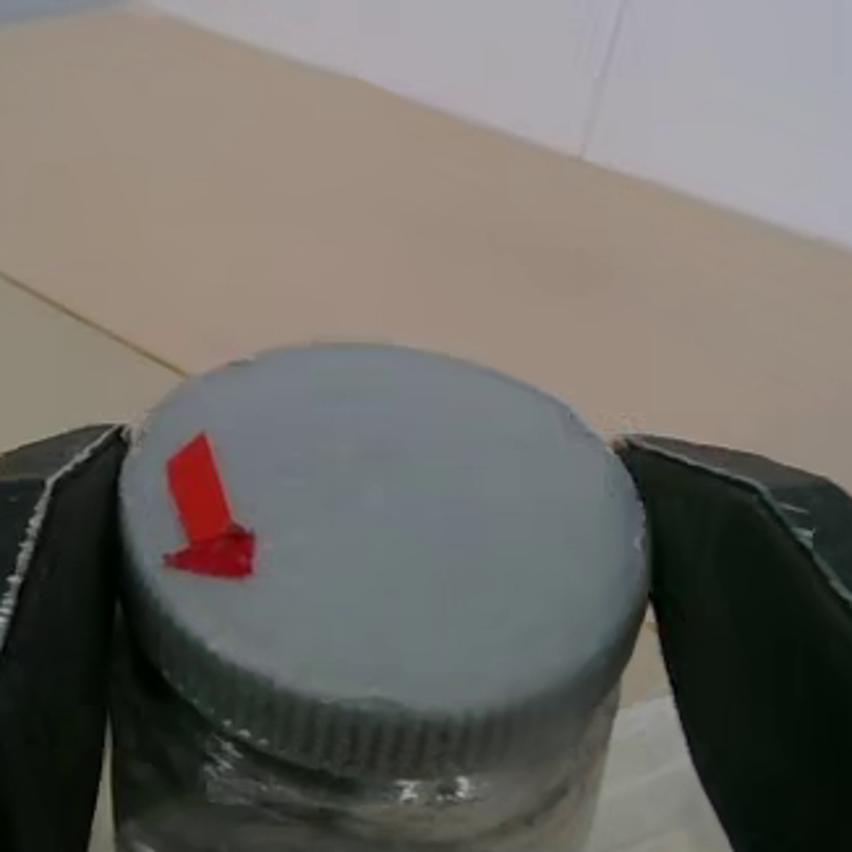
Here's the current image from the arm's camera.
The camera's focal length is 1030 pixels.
Input: I'm curious how wide the round grey lid is.
Options: 0.041 metres | 0.024 metres | 0.071 metres
Output: 0.041 metres
Input: What distance is the round grey lid from the camera at?
Options: 0.047 metres | 0.087 metres
Output: 0.087 metres
